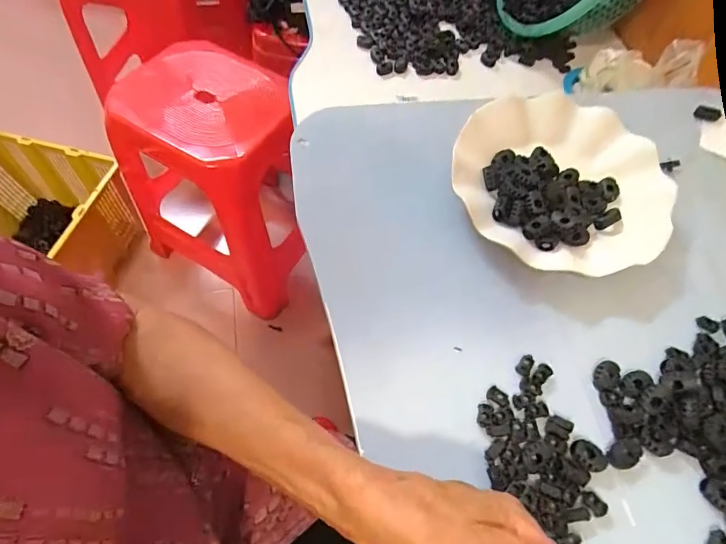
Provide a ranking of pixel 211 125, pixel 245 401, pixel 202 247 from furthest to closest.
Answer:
pixel 202 247
pixel 211 125
pixel 245 401

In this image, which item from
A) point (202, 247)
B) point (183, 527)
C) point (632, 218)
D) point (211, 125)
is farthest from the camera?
point (202, 247)

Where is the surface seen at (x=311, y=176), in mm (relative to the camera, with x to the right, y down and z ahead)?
(-63, -116, 517)

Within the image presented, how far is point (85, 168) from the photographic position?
1.10 m

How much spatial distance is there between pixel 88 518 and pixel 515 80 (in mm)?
618

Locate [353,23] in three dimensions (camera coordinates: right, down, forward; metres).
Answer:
(-0.013, -0.338, 0.580)

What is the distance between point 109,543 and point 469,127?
15.19 inches

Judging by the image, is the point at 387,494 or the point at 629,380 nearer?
the point at 387,494

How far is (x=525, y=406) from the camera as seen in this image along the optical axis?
0.970ft

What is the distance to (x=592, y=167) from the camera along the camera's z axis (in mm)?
391

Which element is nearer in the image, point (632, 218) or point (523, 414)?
point (523, 414)

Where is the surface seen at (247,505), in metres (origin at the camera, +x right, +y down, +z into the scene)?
(-0.095, 0.193, 0.352)

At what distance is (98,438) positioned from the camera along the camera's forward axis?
248 mm

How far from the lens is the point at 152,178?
100.2 cm

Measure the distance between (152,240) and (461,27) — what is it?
0.91 metres

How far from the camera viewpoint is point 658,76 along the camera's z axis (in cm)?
46.7

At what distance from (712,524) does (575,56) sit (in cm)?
54.4

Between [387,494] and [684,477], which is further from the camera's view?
[684,477]

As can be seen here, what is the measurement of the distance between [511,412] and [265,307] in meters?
0.88

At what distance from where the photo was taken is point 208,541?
30.4 cm

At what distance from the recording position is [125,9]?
1284 millimetres

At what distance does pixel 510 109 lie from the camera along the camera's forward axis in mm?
365

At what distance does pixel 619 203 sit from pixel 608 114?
80 millimetres
